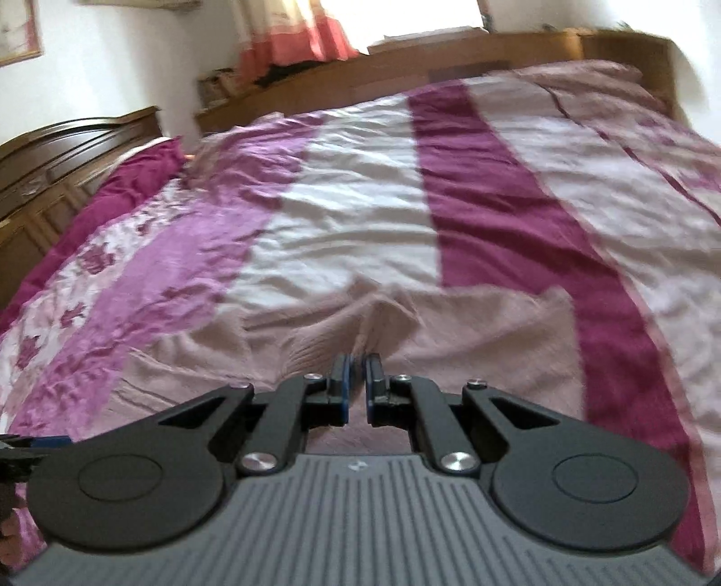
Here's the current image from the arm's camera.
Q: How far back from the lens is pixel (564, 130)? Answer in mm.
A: 571
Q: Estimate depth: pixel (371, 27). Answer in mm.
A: 2172
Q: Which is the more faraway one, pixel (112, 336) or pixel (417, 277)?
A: pixel (112, 336)
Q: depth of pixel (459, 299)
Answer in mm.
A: 297
